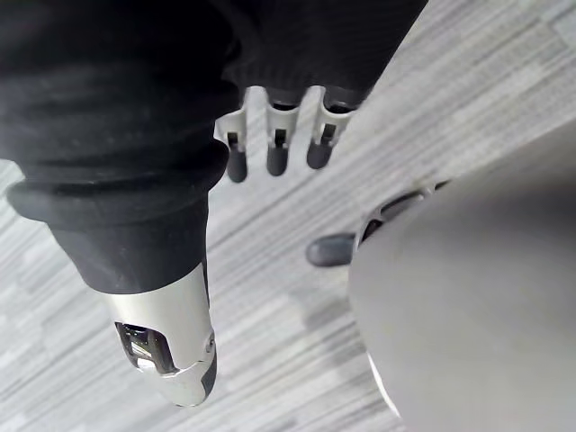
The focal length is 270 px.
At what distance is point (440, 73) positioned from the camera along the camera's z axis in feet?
1.914

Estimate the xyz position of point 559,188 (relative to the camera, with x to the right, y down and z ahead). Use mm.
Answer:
(72, -9, 68)

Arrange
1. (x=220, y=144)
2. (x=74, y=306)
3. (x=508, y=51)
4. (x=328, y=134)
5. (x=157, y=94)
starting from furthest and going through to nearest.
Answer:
(x=74, y=306) → (x=508, y=51) → (x=328, y=134) → (x=220, y=144) → (x=157, y=94)

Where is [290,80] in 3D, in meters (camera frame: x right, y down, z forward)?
(0.004, -0.050, 0.093)

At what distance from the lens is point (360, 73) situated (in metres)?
0.096

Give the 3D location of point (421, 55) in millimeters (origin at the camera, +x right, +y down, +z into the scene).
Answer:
(316, -378, 599)

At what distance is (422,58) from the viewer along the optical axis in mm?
598

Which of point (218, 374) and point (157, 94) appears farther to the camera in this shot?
point (218, 374)

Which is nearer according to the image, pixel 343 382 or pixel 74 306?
pixel 343 382

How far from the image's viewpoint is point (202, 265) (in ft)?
0.265

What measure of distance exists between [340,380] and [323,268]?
230mm

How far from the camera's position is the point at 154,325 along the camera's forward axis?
71mm

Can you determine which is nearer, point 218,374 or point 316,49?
point 316,49

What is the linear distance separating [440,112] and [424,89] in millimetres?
65

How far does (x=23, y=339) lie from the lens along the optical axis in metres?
0.815

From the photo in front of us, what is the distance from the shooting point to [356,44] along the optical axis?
0.262 ft

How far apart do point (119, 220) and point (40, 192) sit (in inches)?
0.54

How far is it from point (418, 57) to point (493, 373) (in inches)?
27.97

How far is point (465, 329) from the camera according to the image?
0.252 ft

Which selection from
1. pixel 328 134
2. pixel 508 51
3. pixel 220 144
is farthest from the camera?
pixel 508 51

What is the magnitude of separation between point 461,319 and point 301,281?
536mm

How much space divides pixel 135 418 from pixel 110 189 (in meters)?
0.862

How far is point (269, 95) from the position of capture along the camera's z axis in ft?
0.353
